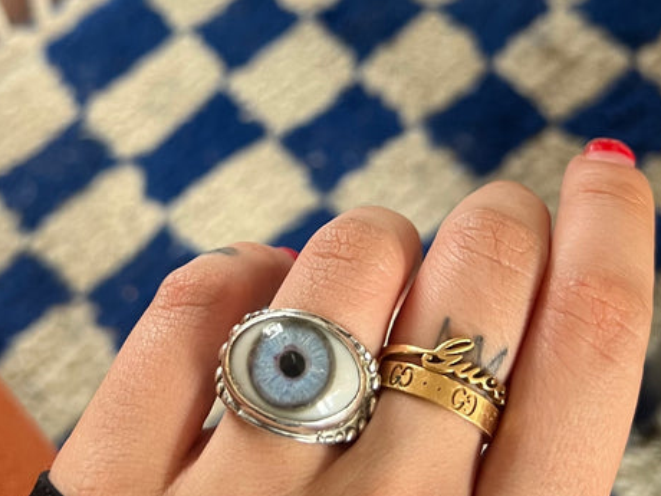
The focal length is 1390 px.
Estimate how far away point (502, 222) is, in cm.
22.7
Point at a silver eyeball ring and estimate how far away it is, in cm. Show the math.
Location: (298, 375)
Opposite edges: (220, 348), (375, 404)
Apparent size = √((375 - 220)² + (404 - 348)²) = 165 px
Real size ≈ 2.5 cm
Depth = focal length · real size / apparent size = 1390 · 2.5 / 165 = 21.1 cm
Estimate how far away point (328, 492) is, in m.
0.206
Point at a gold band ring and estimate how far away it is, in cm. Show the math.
Location: (451, 365)
Opposite edges: (385, 345), (505, 387)
Apparent size = √((505 - 385)² + (387 - 345)²) = 127 px
Real size ≈ 1.9 cm
Depth = focal length · real size / apparent size = 1390 · 1.9 / 127 = 20.8 cm
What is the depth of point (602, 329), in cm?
21.7
